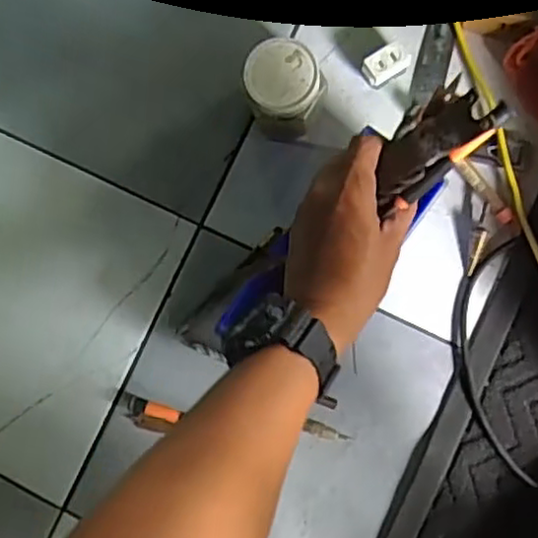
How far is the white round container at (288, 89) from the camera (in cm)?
62.2
